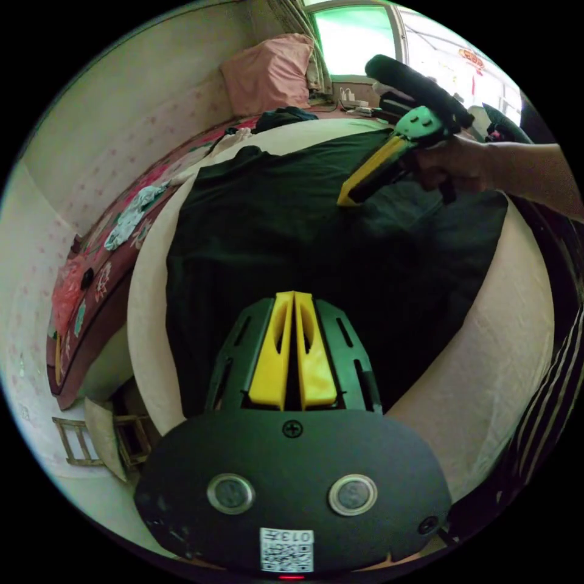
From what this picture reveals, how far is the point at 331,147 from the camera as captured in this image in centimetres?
31.2

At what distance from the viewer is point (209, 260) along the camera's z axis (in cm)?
20.4

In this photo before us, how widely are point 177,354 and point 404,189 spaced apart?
41.0 centimetres

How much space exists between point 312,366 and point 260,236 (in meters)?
0.186

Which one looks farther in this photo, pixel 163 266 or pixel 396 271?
pixel 163 266

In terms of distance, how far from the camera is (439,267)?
0.508 ft

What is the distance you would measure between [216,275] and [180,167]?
1.047m

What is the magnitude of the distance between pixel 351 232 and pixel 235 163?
14.19 inches

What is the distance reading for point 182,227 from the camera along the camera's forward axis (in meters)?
0.257

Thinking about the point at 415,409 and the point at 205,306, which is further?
the point at 205,306

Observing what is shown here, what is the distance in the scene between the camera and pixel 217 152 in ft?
1.713

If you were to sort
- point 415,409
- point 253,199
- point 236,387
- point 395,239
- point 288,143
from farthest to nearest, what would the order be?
point 288,143 → point 253,199 → point 395,239 → point 415,409 → point 236,387

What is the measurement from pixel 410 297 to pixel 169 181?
934 millimetres

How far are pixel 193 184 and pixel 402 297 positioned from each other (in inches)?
20.17

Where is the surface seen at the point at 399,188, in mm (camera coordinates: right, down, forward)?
(178, -181, 222)

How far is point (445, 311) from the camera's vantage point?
0.133m

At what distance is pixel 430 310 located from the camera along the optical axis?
136 millimetres

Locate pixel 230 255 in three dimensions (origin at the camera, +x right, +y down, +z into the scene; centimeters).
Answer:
(-8.0, -5.1, 20.5)

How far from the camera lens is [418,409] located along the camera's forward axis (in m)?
0.116

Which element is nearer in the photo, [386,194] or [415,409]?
[415,409]

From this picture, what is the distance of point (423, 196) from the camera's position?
0.682ft

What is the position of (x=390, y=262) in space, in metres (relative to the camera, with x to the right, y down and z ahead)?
(0.104, -0.036, 0.165)

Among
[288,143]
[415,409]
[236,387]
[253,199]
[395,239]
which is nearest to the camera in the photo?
[236,387]
